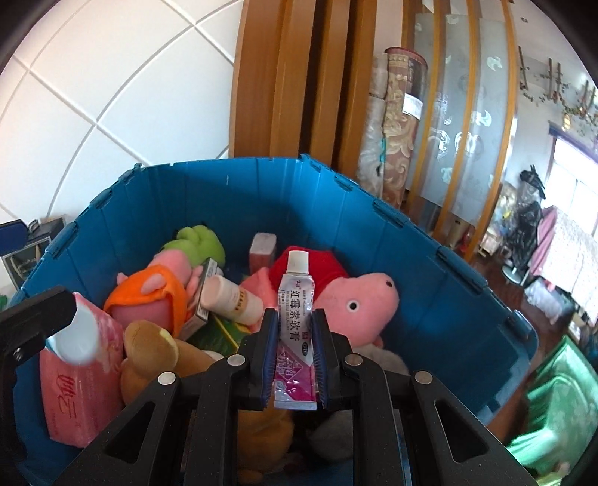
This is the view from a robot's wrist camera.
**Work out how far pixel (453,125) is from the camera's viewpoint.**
803 millimeters

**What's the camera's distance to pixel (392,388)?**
64 millimeters

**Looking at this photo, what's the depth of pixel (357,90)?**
643 millimeters

